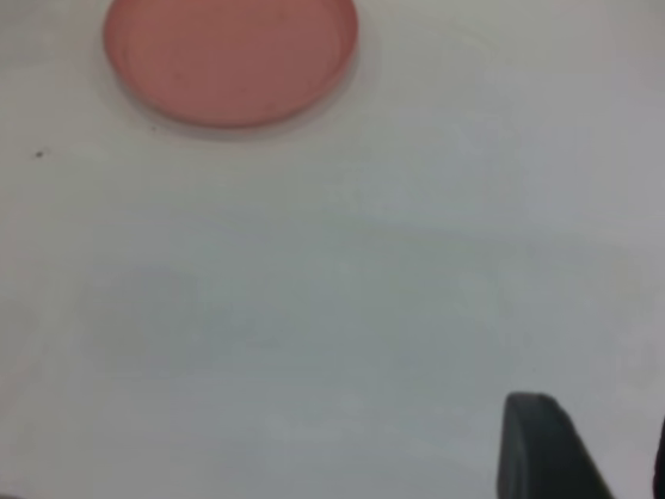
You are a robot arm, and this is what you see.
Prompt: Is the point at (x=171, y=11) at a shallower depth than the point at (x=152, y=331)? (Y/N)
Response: N

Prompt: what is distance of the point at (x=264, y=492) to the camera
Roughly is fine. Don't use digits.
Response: Forty-one centimetres

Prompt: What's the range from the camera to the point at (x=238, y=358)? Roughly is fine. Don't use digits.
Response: Forty-six centimetres

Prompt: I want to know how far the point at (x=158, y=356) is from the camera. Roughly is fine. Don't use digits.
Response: Forty-six centimetres

